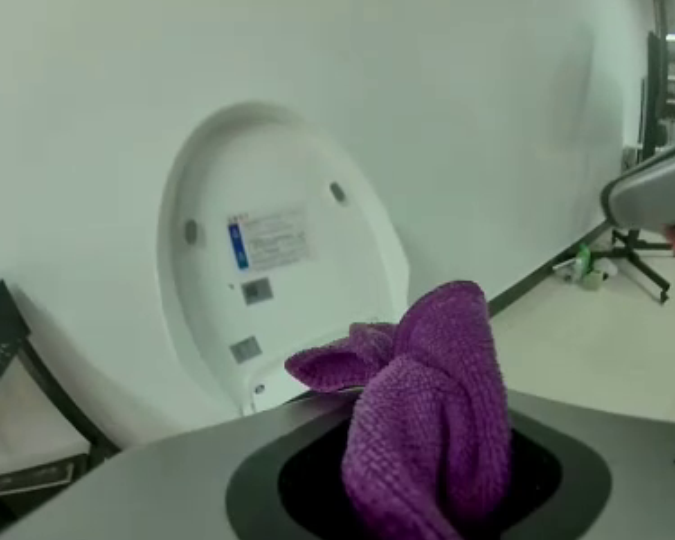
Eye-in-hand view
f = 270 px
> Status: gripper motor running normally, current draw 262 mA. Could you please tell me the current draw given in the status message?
The current draw given is 262 mA.
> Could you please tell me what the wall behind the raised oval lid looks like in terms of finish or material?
Smooth, slightly glossy painted surface
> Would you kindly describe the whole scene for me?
A crumpled, textured cloth sits over a dark opening at the bottom of the view, with a raised oval lid bearing labels behind it. A pale wall fills the background, and the floor on the right holds a dark wheeled base and a few small items, including something green. Part of a grey object reaches in from the right edge.
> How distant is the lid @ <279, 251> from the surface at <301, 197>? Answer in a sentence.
Taking depth into account, the surface at <301, 197> and the lid @ <279, 251> are 10.9 cm apart.
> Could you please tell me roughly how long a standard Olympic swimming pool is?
A standard Olympic swimming pool is 50 metres long.
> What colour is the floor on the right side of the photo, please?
The floor on the right is a pale cream or off-white colour.
